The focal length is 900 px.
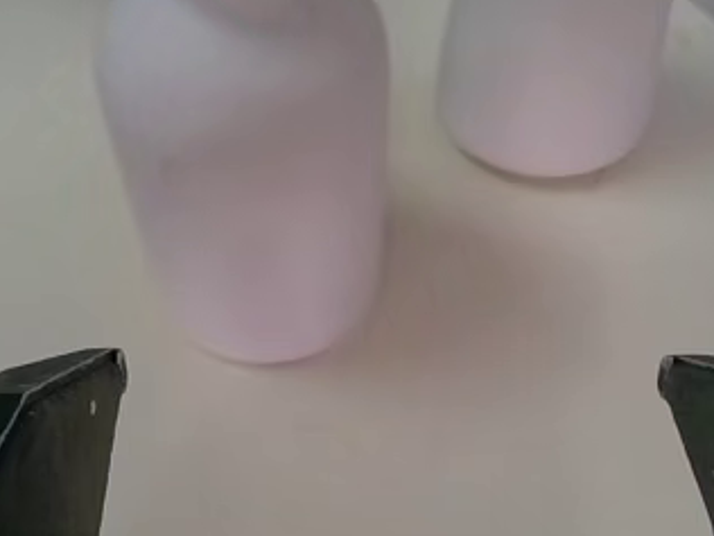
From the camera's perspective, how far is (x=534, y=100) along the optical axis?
315mm

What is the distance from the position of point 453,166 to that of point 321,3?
0.489ft

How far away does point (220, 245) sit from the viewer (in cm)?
24.3

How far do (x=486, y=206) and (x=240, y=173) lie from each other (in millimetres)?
142

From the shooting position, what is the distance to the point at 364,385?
0.290 metres

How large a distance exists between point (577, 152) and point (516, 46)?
2.14 inches

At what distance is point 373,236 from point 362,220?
0.015 meters

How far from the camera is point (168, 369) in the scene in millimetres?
290

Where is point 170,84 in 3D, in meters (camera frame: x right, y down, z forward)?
(-0.044, -0.043, 0.209)

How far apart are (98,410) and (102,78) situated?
15.0cm

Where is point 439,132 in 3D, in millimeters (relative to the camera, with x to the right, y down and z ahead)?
(33, -55, 363)

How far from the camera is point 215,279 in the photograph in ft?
0.837

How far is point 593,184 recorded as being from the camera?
0.351 m

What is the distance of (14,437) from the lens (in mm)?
70

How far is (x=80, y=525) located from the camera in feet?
0.279

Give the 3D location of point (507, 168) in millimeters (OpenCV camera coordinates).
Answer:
(57, -37, 342)

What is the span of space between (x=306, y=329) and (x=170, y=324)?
2.03 inches

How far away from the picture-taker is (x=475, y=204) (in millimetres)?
341
